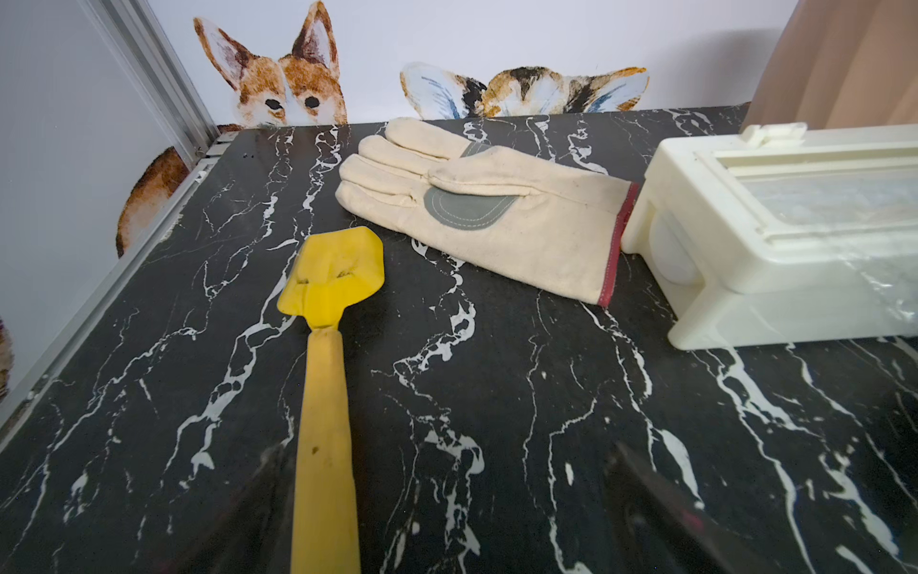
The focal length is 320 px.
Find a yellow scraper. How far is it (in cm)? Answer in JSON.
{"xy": [336, 276], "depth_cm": 18.9}
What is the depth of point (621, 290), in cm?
21.5
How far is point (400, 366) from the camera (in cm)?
18.6
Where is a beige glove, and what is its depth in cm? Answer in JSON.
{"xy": [524, 216], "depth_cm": 25.2}
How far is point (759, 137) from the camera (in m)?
0.174
